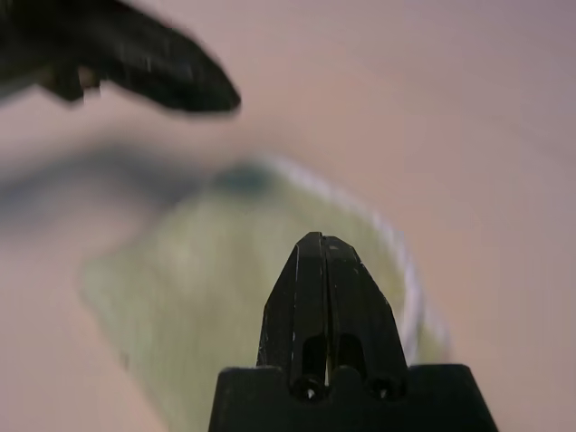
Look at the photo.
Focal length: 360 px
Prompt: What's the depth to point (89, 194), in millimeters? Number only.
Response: 254

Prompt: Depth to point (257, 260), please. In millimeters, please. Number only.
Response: 225

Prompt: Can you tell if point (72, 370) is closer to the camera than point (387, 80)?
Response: yes

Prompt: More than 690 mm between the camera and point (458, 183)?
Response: no

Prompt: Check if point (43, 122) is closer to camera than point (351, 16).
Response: yes

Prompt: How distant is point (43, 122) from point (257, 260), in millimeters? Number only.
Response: 232

